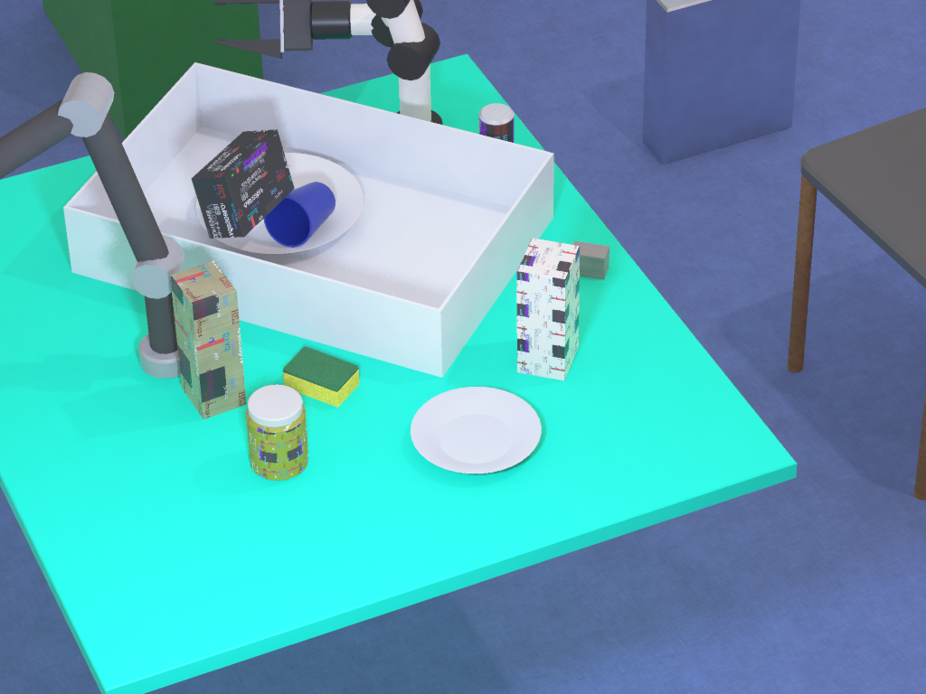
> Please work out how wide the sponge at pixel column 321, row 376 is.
0.07 m
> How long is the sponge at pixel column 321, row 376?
0.10 m
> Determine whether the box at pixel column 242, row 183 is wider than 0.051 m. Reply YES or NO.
YES
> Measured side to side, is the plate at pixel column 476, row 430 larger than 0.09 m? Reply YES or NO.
YES
